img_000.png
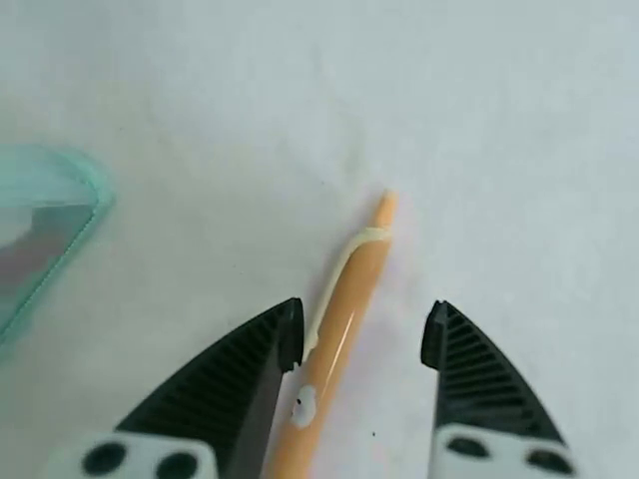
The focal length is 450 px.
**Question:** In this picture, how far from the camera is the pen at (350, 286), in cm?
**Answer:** Looks like 17.1 cm.

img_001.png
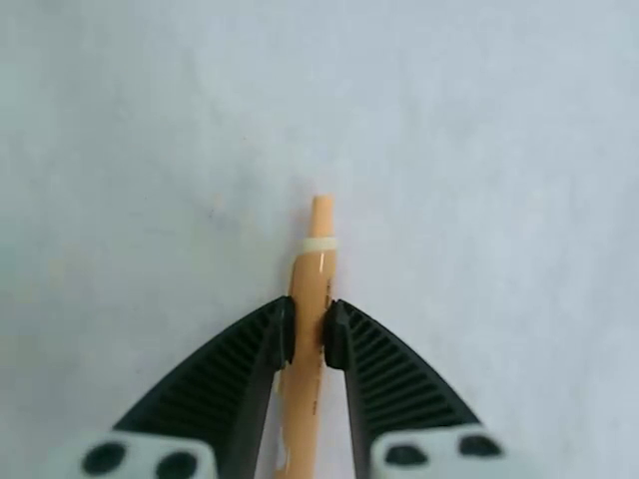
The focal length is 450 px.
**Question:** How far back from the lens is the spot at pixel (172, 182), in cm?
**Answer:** Its depth is about 13.8 cm.

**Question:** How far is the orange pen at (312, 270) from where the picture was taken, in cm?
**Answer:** The orange pen at (312, 270) sits about 13.4 cm away.

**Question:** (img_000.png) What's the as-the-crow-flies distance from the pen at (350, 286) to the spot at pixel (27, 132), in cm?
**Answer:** I get 13.9 cm.

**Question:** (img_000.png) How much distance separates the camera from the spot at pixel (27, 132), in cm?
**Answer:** Somewhere near 17.5 cm.

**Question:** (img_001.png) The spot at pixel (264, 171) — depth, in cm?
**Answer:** 13.8 cm, roughly.

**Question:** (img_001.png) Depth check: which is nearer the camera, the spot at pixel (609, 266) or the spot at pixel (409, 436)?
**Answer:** It looks like the spot at pixel (409, 436) is nearer.

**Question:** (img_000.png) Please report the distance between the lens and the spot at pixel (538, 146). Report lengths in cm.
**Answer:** Close to 18.2 cm.

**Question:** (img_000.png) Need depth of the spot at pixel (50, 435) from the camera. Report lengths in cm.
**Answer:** 18.4 cm or so.

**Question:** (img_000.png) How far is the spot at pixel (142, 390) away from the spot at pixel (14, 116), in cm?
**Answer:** Best guess: 11.9 cm.

